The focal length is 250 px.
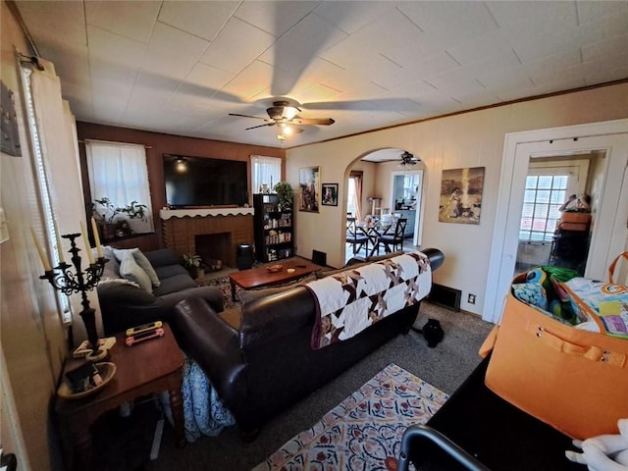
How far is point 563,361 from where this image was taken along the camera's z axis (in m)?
0.68

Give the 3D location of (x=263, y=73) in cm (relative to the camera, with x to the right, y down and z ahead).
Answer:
(-41, -133, 207)

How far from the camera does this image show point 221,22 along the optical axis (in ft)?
4.83

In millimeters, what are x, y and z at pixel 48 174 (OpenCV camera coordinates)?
(-1553, -359, 1481)

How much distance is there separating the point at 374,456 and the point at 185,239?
402 centimetres

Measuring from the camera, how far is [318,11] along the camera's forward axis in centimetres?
136

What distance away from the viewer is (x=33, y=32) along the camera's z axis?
1.56 metres

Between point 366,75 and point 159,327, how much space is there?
246 centimetres

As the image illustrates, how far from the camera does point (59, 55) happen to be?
1829 mm

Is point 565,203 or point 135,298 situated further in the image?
point 565,203

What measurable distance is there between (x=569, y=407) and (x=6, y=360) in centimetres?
157

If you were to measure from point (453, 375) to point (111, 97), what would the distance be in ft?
13.8

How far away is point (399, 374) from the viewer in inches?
82.1

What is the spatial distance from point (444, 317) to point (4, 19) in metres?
4.06

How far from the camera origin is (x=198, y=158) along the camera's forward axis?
4.43m

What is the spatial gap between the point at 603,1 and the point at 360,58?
1.26 m

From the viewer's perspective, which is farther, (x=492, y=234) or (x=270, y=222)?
(x=270, y=222)

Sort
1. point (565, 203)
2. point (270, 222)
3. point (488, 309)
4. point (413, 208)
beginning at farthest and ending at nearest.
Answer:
1. point (413, 208)
2. point (270, 222)
3. point (488, 309)
4. point (565, 203)

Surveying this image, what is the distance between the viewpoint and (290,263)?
3.81m

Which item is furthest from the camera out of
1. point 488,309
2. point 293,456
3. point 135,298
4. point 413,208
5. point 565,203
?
point 413,208

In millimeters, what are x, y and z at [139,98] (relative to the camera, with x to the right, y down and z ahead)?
(-1839, -1445, 2672)

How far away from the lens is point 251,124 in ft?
11.9

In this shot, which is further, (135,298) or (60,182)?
(135,298)
